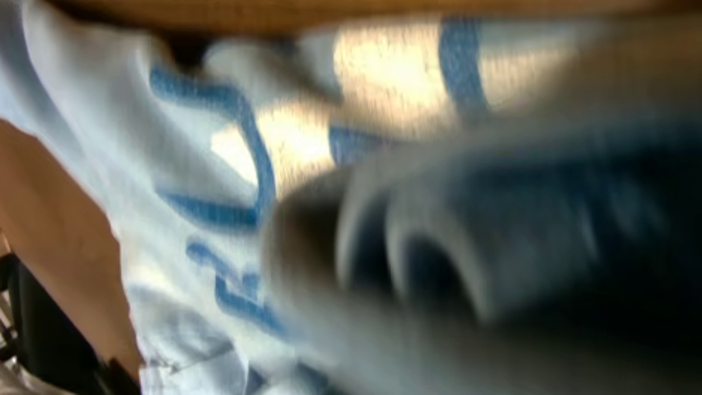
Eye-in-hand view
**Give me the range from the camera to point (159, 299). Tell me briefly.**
Approximately 19 cm.

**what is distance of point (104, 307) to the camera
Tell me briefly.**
Roughly 40 cm from the viewpoint.

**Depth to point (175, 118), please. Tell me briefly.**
The camera is 12 cm from point (175, 118).

